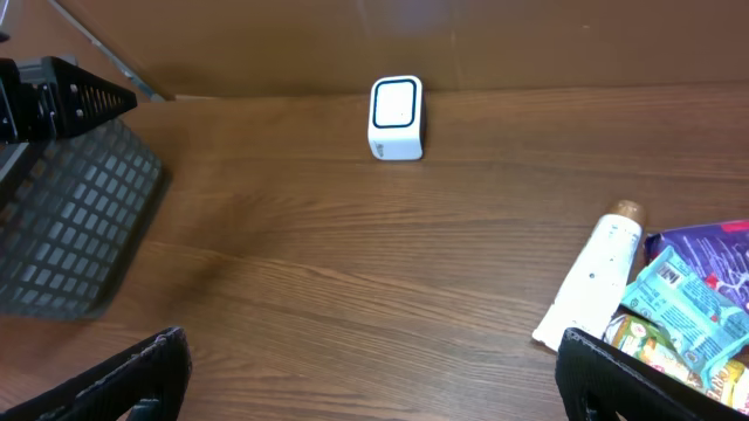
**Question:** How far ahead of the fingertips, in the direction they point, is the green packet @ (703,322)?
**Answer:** 0.225 m in the pointing direction.

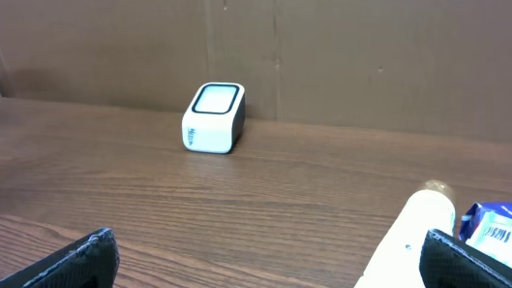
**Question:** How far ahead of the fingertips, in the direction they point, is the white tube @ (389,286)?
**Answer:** 0.108 m in the pointing direction.

